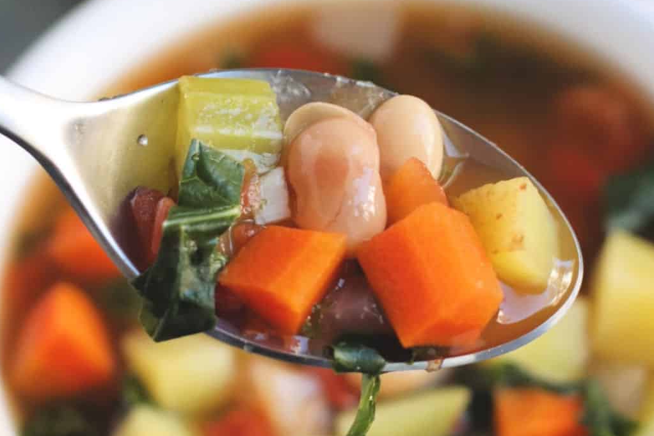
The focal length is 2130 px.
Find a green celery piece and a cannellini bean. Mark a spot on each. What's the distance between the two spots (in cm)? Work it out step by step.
Green celery piece: pixel (230, 118), depth ≈ 26.7 cm
Cannellini bean: pixel (337, 179), depth ≈ 26.1 cm
Difference in the image plane ≈ 1.5 cm
Depth difference = 26.7 - 26.1 = 0.6 cm
Distance = √(difference in the image plane² + depth difference²) = √(1.5² + 0.6²) = 1.6 cm
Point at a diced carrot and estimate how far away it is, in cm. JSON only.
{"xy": [431, 276], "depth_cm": 25.7}
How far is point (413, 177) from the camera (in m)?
0.270
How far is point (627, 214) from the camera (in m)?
0.328
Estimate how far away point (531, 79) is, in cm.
34.5
